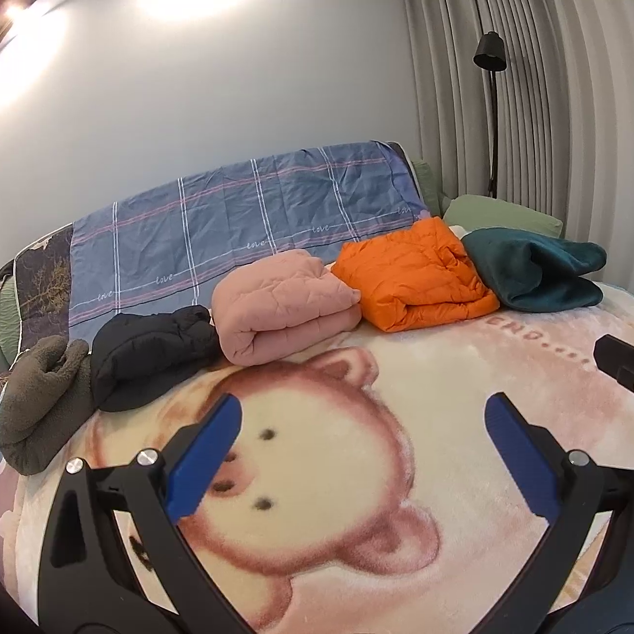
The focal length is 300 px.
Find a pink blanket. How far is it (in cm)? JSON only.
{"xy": [278, 305], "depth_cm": 39.3}
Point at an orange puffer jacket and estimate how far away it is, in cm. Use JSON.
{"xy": [416, 278], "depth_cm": 49.3}
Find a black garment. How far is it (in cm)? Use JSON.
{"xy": [140, 357], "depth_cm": 31.3}
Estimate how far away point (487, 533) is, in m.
0.186
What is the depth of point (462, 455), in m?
0.265
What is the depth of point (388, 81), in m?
1.327
